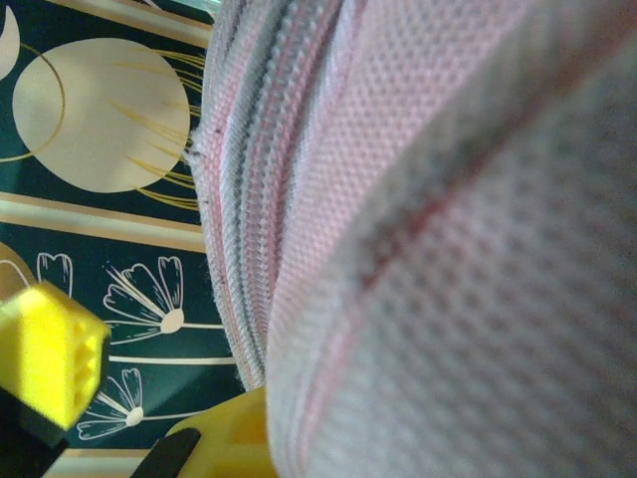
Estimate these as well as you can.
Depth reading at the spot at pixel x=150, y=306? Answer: About 606 mm
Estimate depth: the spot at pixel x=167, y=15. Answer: About 660 mm
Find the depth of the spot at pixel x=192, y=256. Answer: About 634 mm
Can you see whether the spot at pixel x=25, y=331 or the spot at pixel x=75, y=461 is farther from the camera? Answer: The spot at pixel x=75, y=461
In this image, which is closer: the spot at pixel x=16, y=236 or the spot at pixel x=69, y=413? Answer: The spot at pixel x=69, y=413
